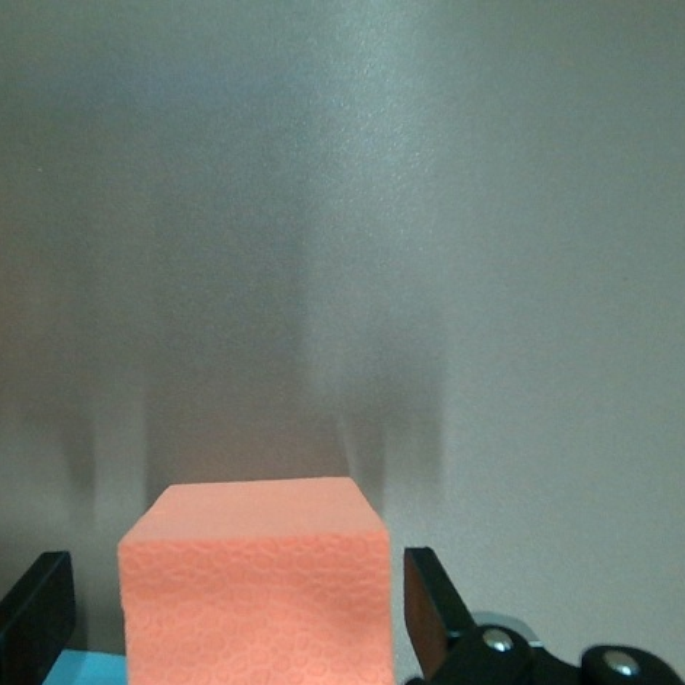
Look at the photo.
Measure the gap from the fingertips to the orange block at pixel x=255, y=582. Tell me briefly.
Something like 4.2 centimetres.
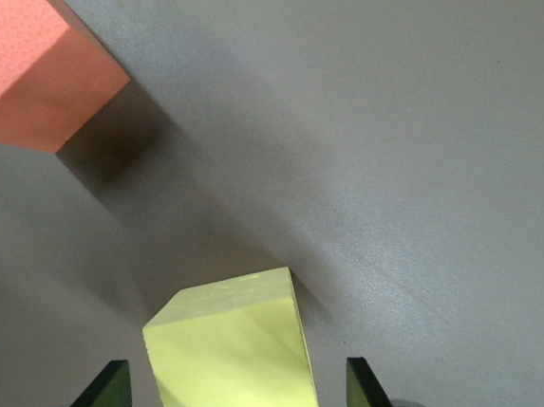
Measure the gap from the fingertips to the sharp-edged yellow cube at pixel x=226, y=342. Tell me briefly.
Something like 2.2 centimetres.
